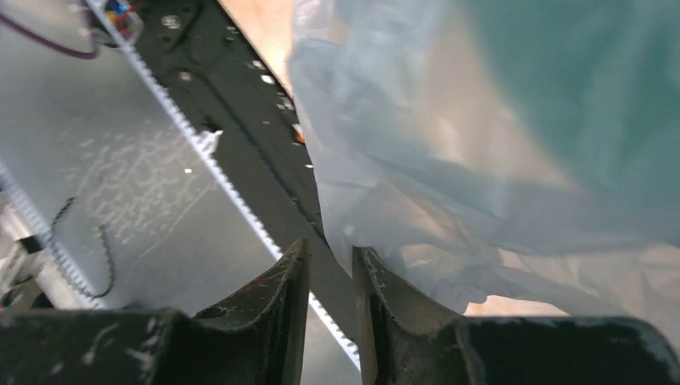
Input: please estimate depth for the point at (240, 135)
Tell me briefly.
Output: Close to 0.367 m.
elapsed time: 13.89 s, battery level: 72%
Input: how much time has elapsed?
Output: 13.89 s have elapsed.
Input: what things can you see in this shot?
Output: there's a dark two-fingered gripper, some thin see-through plastic, a grey surface, a dark strip with small bits on it, and a dark cord or chain.
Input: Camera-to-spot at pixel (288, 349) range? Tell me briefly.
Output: 0.073 m, roughly.
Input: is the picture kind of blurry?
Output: yes, a lot of the picture looks blurry.
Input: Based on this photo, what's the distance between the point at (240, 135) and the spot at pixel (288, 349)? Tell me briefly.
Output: It's about 0.324 m.
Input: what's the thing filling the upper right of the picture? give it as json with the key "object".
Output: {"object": "thin see-through plastic sheet or bag"}
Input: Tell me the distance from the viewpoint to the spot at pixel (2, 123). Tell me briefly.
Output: Close to 0.523 m.
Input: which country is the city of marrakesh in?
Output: marrakesh is in morocco.
